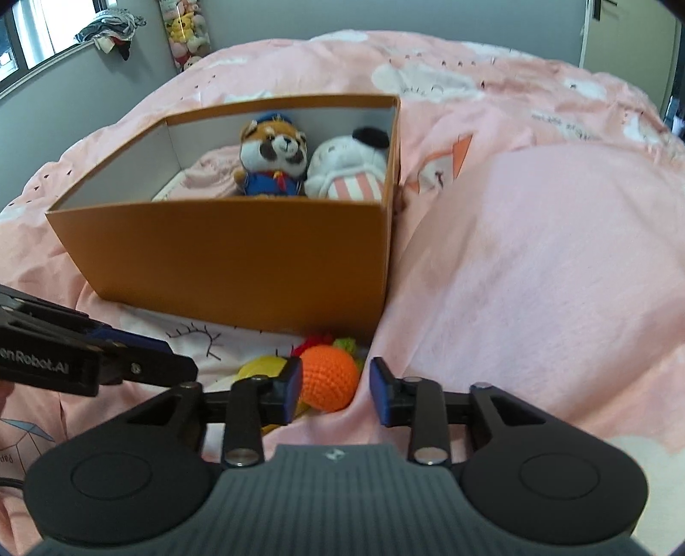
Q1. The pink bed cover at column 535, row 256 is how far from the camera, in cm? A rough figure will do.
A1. The camera is 13cm from the pink bed cover at column 535, row 256.

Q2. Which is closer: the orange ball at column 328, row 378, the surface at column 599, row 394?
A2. the surface at column 599, row 394

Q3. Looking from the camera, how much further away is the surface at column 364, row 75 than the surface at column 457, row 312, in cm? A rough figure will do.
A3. Something like 32cm.

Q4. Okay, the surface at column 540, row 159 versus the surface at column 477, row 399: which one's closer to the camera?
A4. Going with the surface at column 477, row 399.

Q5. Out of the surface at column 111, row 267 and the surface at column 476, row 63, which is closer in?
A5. It looks like the surface at column 111, row 267 is nearer.

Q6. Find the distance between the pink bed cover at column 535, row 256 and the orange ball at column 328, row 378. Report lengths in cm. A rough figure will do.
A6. Around 13cm.

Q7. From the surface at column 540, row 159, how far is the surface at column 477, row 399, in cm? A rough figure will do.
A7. 18cm or so.

